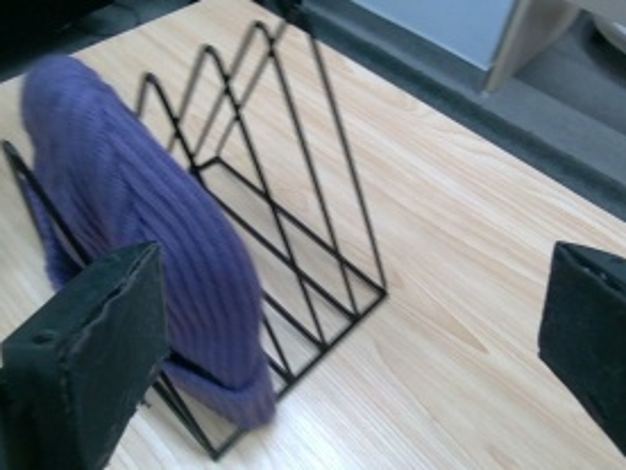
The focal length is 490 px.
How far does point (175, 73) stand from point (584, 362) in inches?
19.11

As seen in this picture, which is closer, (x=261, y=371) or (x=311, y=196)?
(x=261, y=371)

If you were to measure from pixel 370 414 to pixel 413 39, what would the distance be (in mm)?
1411

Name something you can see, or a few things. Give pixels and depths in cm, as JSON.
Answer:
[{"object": "rack", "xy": [286, 178], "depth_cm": 41.6}, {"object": "beanie", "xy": [139, 225], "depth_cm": 19.6}]

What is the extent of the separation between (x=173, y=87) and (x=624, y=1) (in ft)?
3.629

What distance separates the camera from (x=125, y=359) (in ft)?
0.253

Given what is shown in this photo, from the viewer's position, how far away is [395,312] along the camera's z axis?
0.345m

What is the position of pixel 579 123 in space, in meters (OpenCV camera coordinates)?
(0.745, -0.311, 1.372)

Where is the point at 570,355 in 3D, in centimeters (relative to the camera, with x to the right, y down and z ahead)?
(4.6, 2.2, 8.8)

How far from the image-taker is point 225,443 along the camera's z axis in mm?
284

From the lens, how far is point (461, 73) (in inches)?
57.13

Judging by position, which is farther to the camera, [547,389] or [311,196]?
[311,196]

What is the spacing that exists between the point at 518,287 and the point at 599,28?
5.070 feet

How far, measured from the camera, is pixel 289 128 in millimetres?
454

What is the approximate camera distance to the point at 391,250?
0.378 meters

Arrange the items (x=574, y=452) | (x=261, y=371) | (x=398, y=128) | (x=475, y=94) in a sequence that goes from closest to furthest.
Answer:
(x=261, y=371) < (x=574, y=452) < (x=398, y=128) < (x=475, y=94)

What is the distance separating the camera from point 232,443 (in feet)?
0.934

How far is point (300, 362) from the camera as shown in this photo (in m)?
0.318
